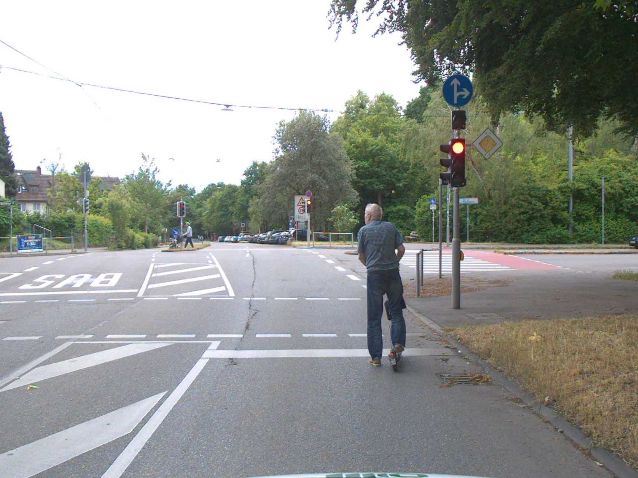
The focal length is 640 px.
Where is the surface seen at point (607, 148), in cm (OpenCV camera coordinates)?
(2289, -688, 5026)

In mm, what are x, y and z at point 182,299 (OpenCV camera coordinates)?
(-2940, 1241, 14027)

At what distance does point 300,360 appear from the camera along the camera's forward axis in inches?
305

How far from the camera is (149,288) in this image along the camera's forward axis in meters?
16.3

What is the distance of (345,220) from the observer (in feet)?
161

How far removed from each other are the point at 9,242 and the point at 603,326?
119 feet

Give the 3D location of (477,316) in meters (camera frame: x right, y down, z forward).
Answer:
(2.73, 1.26, 10.97)

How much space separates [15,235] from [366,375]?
116 ft

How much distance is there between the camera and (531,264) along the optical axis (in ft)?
84.1

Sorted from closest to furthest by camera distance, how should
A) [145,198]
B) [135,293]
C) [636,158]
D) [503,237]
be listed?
1. [135,293]
2. [503,237]
3. [636,158]
4. [145,198]

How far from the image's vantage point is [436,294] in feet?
48.6

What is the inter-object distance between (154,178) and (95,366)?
5664cm

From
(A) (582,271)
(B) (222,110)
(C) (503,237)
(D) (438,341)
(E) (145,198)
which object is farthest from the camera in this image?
(E) (145,198)

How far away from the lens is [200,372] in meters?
7.05

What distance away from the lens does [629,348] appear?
652cm

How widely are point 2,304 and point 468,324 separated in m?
9.59

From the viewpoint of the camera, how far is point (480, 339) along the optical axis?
8.16 meters

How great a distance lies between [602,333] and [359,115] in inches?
2911

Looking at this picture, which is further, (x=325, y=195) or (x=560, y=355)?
(x=325, y=195)

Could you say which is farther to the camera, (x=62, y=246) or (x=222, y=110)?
(x=62, y=246)

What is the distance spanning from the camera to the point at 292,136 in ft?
177

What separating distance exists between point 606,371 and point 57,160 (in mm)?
80127

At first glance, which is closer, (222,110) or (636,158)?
(222,110)
